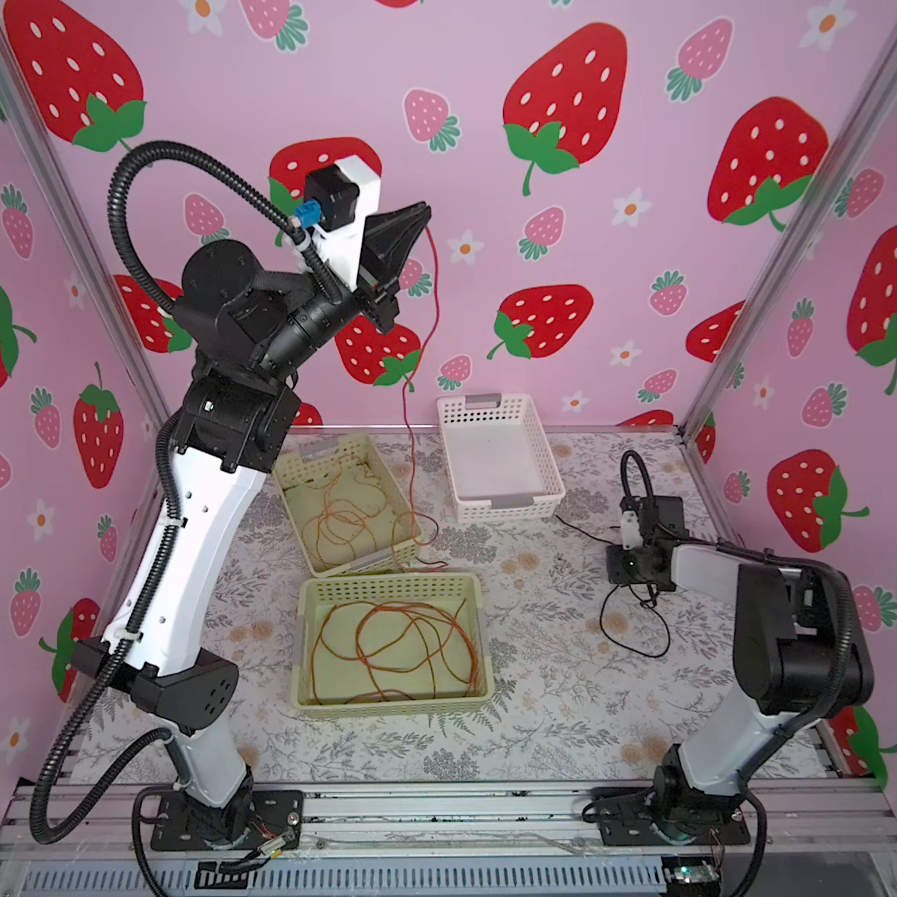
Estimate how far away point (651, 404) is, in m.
1.23
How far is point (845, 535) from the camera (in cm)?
84.3
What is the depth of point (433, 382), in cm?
117.7
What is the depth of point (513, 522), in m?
1.07
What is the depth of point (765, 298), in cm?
98.8
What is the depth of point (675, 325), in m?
1.07
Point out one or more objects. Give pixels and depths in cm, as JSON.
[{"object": "small green basket", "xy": [347, 510], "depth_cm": 109.4}]
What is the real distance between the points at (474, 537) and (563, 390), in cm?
40.6
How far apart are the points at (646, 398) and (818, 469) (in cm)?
39.1
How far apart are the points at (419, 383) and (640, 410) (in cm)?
50.8
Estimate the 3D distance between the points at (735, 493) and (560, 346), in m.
0.47
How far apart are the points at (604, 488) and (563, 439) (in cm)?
15.1
